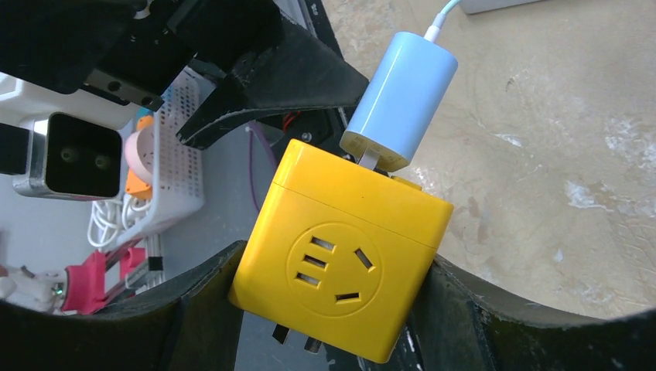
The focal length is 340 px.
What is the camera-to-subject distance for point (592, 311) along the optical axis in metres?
0.23

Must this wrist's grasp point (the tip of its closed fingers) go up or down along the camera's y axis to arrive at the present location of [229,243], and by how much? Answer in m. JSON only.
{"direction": "down", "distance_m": 0.059}

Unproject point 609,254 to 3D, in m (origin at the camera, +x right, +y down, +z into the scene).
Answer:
(0.194, 0.046, 0.234)

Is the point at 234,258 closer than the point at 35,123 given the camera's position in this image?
Yes

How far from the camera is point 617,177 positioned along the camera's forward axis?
0.24 metres

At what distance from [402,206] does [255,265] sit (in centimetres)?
5.0

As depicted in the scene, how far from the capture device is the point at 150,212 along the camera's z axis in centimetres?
51.7

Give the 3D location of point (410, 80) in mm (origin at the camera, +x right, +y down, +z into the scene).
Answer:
(27, -38, 117)

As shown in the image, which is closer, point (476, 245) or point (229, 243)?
point (476, 245)

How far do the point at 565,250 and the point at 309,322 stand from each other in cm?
23.3

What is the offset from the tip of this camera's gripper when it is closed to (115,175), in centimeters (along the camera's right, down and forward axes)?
(-12.5, -3.4, 4.6)

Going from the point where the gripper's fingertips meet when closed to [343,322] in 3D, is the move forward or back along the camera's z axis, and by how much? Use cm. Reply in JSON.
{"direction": "back", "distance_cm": 4.3}

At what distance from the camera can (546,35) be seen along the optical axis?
0.918ft

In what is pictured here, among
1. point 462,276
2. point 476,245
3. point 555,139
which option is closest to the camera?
point 462,276

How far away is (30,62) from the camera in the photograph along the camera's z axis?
0.13 meters

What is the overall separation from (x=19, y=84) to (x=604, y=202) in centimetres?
35.3

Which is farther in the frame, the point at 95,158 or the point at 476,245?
the point at 476,245

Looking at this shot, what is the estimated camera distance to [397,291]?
105mm

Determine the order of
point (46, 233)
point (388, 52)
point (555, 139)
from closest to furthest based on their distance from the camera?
point (388, 52)
point (555, 139)
point (46, 233)

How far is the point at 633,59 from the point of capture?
0.24 meters

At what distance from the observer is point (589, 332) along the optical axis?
0.04m

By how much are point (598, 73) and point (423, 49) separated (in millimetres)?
221

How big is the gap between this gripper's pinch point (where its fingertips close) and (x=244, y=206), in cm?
40.4

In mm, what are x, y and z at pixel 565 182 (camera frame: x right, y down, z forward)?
(179, -6, 257)

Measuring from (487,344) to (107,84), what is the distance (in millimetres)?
192

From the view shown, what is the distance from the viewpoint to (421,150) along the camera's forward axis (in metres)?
0.34

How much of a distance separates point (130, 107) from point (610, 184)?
1.052 ft
